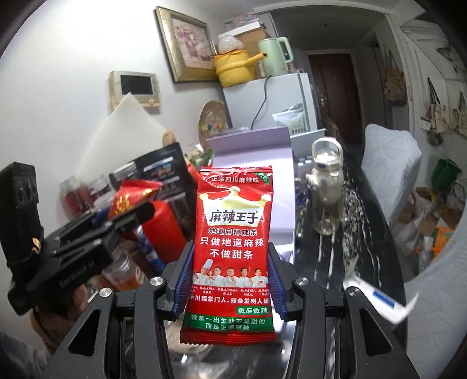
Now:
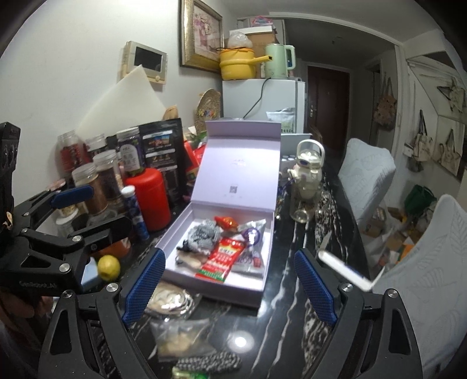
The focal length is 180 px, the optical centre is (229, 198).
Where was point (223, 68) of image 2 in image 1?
[220, 75]
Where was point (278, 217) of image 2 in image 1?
[300, 235]
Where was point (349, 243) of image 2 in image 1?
[380, 251]
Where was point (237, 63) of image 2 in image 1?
[233, 67]
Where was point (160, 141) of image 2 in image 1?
[163, 170]
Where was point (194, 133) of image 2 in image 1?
[202, 150]
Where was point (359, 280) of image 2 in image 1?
[389, 311]
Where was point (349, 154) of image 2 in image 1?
[369, 142]
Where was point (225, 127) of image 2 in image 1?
[228, 142]
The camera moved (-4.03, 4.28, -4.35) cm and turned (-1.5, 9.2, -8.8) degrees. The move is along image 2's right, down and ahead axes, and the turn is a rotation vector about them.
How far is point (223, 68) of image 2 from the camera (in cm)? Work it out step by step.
In image 1: (220, 75)
Lens distortion: too large to triangulate
Estimated depth ≈ 90.3 cm
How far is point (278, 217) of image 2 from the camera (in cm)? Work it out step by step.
In image 1: (300, 235)
Lens distortion: small
Corrected for the turn = (300, 235) rotated by (1.5, -9.2, 8.8) degrees = (262, 236)
Disparity in y = 236 − 217 = 19 px
Pixels from centre = 236 − 198 = 38 px
Depth = (focal length × move down − pixels from centre × move ahead) ÷ disparity = (180 × 4.28 − 38 × (-4.35)) ÷ 19 = (770.4 − (-165.3)) ÷ 19 = 935.7 ÷ 19 = 49.2 cm
